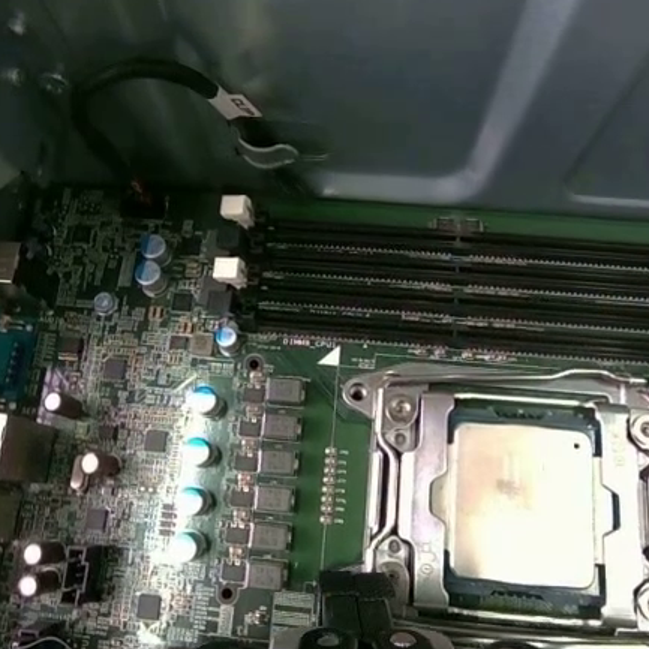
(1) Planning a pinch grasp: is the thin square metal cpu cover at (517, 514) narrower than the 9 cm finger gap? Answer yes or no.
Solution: yes
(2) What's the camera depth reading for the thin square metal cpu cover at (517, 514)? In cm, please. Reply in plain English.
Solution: The thin square metal cpu cover at (517, 514) sits about 16.0 cm away.
